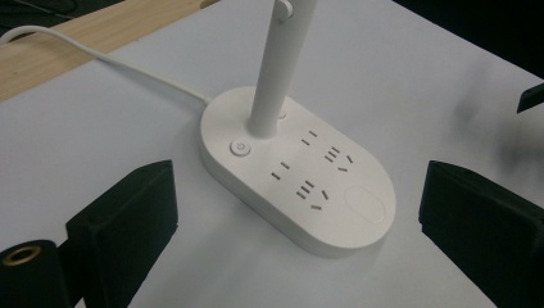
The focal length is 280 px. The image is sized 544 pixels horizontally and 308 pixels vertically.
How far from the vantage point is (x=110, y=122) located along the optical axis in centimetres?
24.6

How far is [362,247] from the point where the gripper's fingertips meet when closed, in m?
0.12

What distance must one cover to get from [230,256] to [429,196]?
0.509ft

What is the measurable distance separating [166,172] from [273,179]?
0.14 m

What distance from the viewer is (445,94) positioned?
37.0cm

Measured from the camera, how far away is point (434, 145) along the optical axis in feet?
1.03

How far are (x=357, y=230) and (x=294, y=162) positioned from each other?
2.76 inches

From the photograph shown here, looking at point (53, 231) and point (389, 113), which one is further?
point (389, 113)

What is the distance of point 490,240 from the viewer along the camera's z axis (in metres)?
0.07

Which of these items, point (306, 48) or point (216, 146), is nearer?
point (216, 146)

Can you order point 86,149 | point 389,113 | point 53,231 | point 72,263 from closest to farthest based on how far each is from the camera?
point 72,263 → point 53,231 → point 86,149 → point 389,113

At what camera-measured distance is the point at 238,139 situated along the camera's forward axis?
0.22m

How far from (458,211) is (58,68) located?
0.37m

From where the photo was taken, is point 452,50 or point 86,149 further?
point 452,50

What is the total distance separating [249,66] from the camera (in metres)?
0.32

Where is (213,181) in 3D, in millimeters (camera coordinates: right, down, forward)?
(-48, 24, 235)

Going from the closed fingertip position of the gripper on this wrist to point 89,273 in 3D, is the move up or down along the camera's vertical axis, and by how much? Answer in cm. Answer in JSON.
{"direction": "down", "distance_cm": 1.9}

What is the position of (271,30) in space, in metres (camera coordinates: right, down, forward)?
(0.000, -0.070, 0.157)

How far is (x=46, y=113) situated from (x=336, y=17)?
1.267 ft

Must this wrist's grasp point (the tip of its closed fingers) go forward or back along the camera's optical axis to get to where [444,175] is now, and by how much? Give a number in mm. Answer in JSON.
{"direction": "back", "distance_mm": 30}

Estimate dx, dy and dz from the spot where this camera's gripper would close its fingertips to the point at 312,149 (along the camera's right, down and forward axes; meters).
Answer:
(0.025, -0.010, 0.124)

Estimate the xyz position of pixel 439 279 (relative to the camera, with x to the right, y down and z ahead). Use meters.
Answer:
(0.140, 0.104, 0.228)

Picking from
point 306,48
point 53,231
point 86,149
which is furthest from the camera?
point 306,48

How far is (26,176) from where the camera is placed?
208 millimetres

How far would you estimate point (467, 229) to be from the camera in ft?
0.25

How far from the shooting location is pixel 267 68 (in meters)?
0.18

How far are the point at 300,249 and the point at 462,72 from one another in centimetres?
37.7
